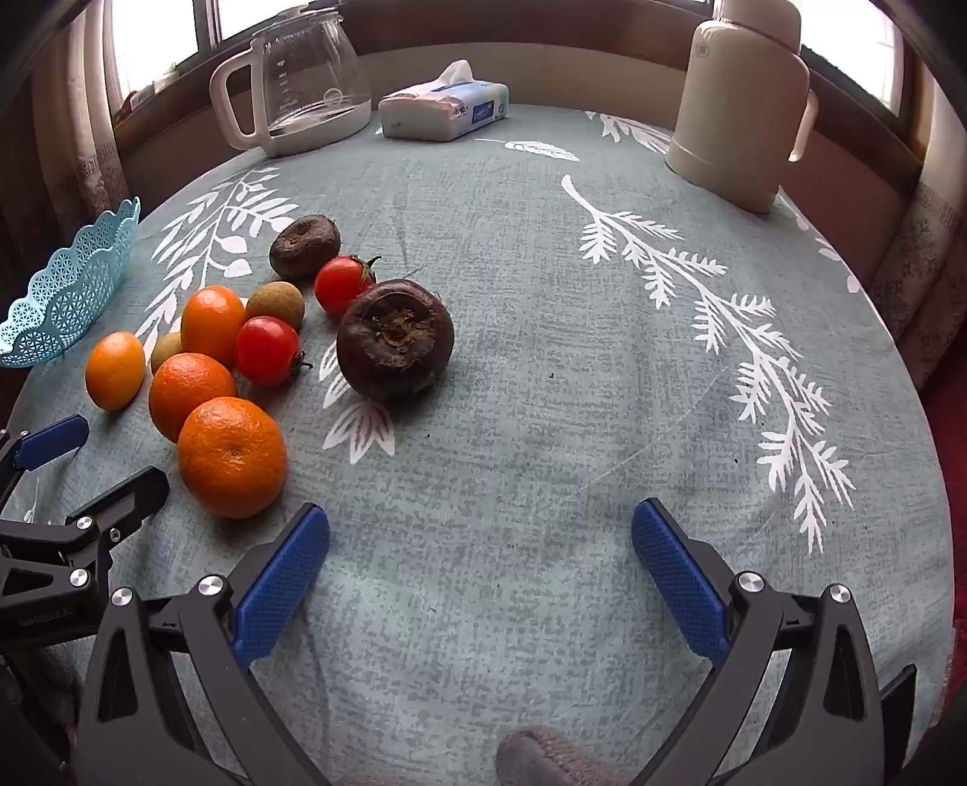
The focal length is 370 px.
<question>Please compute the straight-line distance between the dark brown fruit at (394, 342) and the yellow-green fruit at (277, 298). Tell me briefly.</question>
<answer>Close to 0.068 metres.</answer>
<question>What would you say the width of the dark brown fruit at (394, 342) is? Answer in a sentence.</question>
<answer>It's about 0.041 metres across.</answer>
